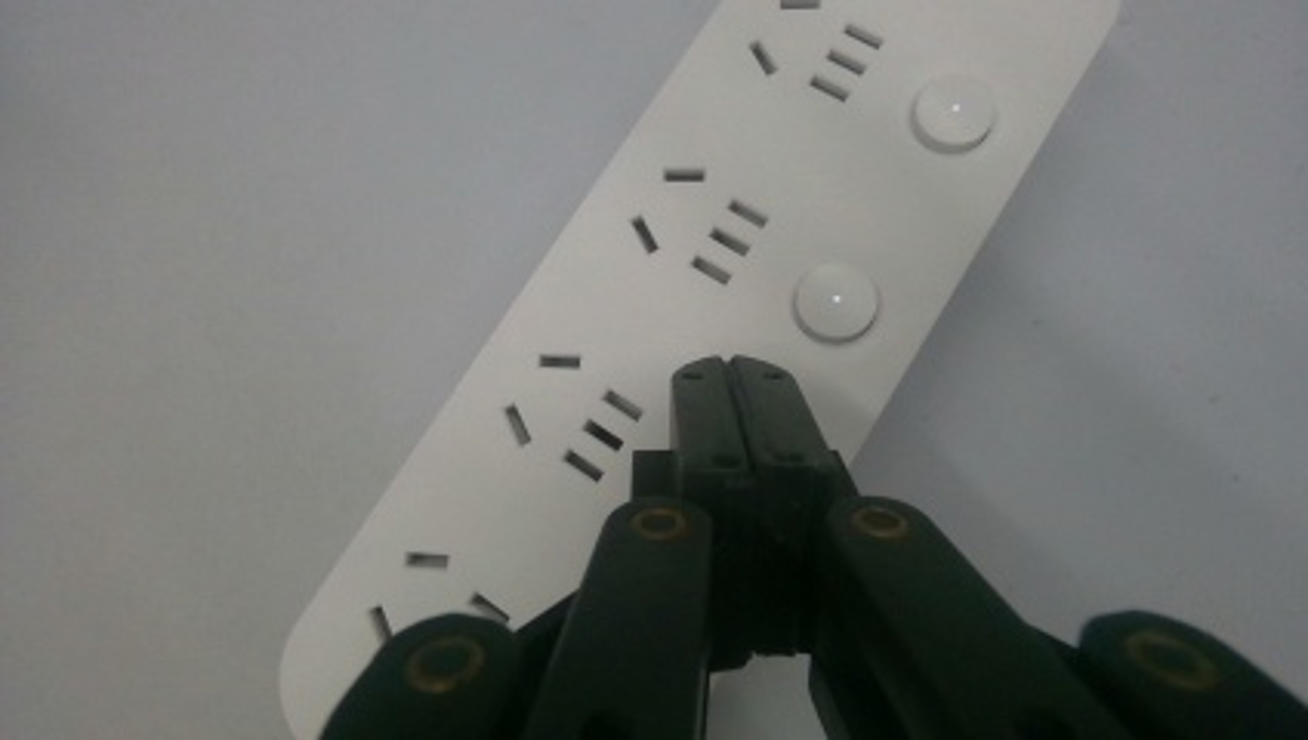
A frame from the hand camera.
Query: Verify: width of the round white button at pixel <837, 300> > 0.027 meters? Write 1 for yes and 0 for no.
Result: 0
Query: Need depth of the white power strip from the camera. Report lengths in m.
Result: ~0.122 meters
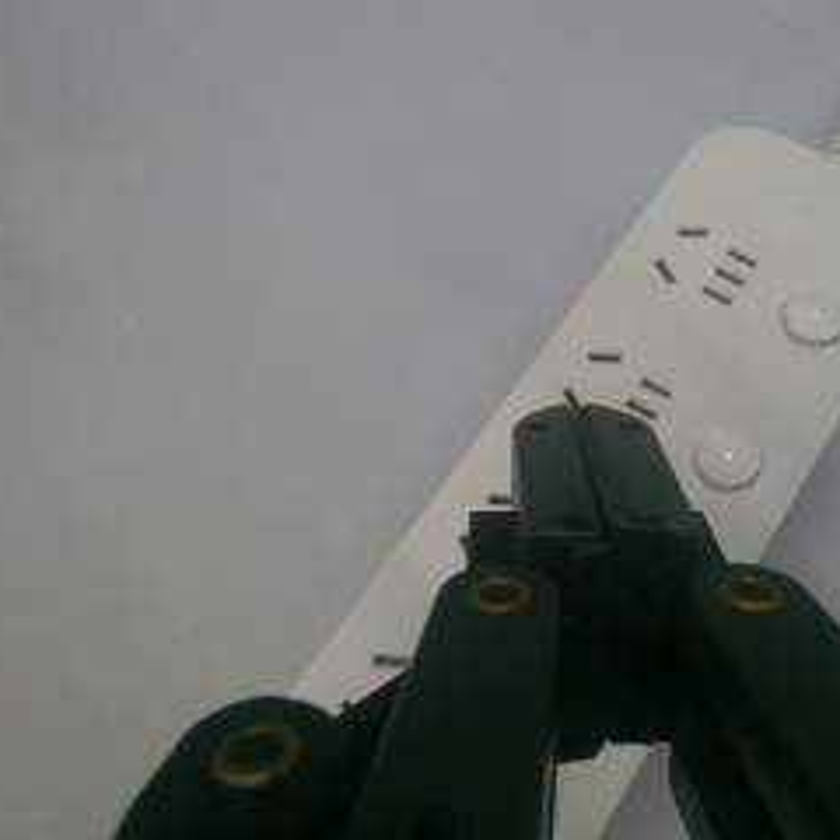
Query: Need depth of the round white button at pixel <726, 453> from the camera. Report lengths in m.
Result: ~0.168 meters
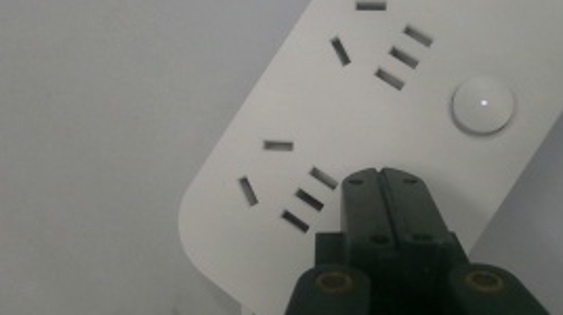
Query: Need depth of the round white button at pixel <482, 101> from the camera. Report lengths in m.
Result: ~0.108 meters
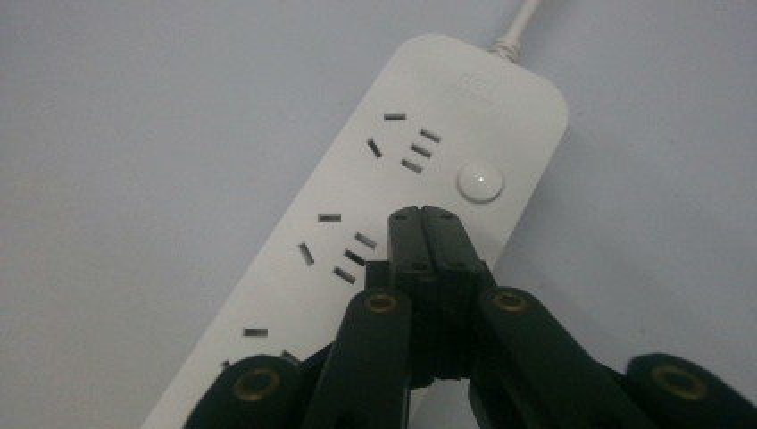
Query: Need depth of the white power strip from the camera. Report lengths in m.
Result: ~0.131 meters
